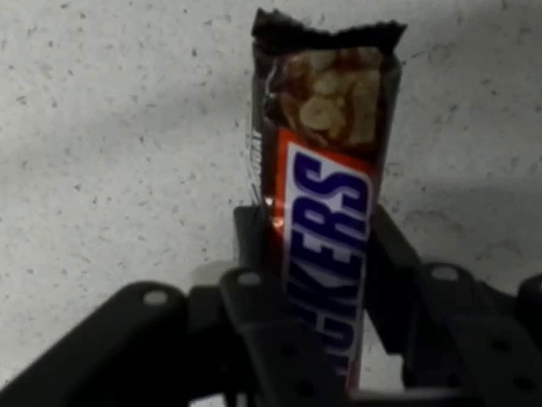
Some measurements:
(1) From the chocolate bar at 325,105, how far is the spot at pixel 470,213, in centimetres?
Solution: 12.6 centimetres.
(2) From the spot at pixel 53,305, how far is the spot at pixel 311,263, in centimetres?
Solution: 15.2 centimetres.
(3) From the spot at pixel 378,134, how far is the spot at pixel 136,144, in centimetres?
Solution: 11.6 centimetres.
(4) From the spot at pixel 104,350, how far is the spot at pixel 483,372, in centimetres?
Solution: 5.7 centimetres.
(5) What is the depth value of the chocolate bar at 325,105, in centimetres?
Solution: 13.7 centimetres.
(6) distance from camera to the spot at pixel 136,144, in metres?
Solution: 0.231 metres.
